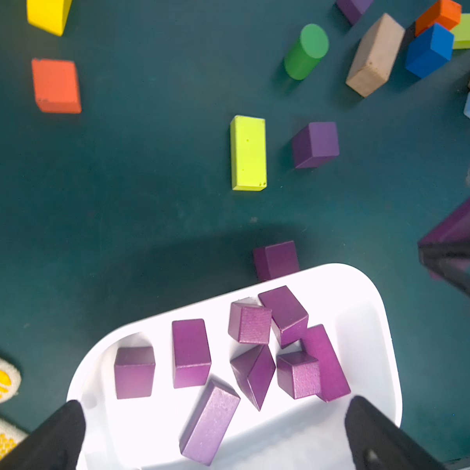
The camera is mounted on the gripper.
If the brick seen at [191, 366] is towed to the left on screen, is it being pulled toward the green cylinder seen at [309, 49]?
A) no
B) yes
A)
If the image were displayed upside down on a monitor, which of the green cylinder seen at [309, 49] or the brick seen at [191, 366] would a viewer see further up the screen?
A) the brick
B) the green cylinder
A)
Of the green cylinder seen at [309, 49] or the brick seen at [191, 366], which one would someone be wrong to call the one on the right in this photo?
A) the green cylinder
B) the brick
B)
